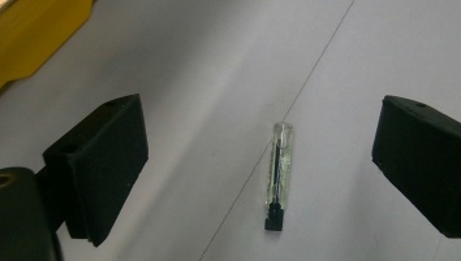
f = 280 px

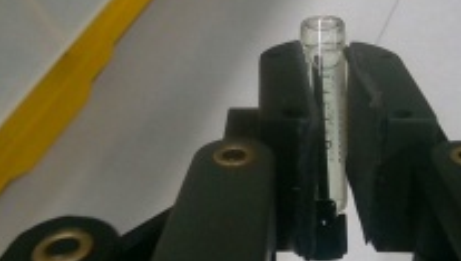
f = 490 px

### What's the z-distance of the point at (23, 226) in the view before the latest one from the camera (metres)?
about 0.054 metres

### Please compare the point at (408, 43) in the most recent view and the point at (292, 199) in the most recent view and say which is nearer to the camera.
the point at (292, 199) in the most recent view

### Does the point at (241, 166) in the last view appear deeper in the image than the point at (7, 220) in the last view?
nope

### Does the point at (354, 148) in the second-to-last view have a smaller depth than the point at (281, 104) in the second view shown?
nope

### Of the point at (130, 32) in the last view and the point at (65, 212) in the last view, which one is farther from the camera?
the point at (130, 32) in the last view

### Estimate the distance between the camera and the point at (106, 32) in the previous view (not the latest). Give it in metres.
about 0.170 metres

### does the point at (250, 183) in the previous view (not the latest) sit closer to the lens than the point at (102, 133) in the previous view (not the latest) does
nope

